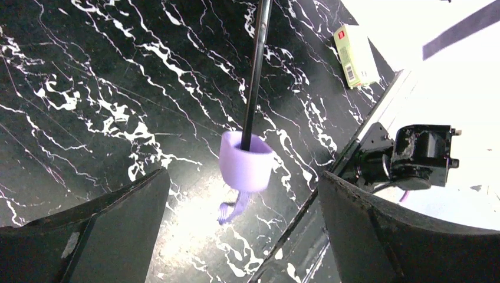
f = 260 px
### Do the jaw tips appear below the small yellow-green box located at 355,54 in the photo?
Yes.

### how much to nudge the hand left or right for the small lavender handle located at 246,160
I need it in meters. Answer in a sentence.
Measured left/right from the fingertips, the small lavender handle located at 246,160 sits 0.003 m right.

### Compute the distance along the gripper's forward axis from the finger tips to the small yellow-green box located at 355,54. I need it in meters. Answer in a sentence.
For the fingertips to be even with the small yellow-green box located at 355,54, the arm must advance 0.347 m.

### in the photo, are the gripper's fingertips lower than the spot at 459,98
Yes.

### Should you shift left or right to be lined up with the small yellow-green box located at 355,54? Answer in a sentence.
In this image, the small yellow-green box located at 355,54 sits on the gripper's right.

